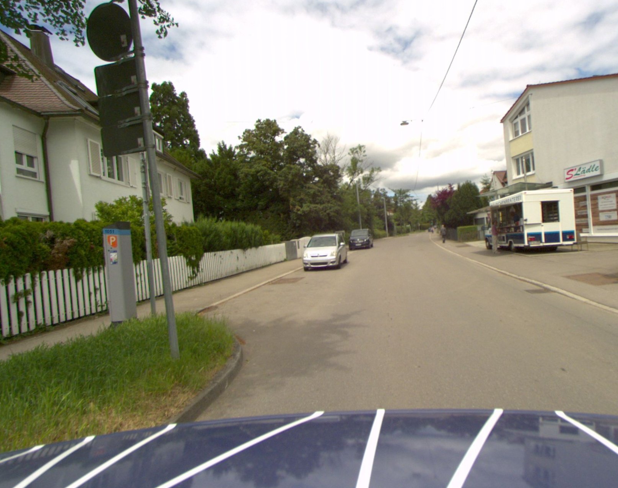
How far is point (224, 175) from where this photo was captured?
1130 inches

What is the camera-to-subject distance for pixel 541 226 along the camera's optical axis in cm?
1320

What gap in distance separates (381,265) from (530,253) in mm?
7108

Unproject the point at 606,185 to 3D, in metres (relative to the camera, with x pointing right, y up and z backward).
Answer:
(15.30, 2.98, -15.08)

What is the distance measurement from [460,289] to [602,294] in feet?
11.0

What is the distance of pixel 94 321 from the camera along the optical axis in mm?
8656

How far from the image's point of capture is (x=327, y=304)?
861cm

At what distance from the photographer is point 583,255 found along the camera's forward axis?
12388 mm

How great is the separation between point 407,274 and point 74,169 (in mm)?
13191

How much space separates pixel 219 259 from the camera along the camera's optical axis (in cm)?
1411

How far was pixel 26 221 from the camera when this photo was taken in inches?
566

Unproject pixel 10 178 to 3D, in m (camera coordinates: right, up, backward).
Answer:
(-9.42, 2.17, -13.69)

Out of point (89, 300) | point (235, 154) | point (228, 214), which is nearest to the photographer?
point (89, 300)

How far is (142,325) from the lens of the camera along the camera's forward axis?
6765 millimetres

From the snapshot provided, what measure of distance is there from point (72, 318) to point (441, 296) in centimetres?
791

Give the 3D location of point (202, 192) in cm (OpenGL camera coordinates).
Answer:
(-823, 426, -3115)

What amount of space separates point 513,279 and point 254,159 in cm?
2797

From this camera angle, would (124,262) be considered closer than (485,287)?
Yes

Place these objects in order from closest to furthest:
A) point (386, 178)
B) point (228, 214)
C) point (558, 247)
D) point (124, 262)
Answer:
1. point (124, 262)
2. point (558, 247)
3. point (228, 214)
4. point (386, 178)

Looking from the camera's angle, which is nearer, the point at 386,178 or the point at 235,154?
the point at 235,154

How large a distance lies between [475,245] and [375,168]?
31.6 metres

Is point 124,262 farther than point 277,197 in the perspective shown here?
No

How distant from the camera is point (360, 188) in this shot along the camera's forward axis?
170 feet
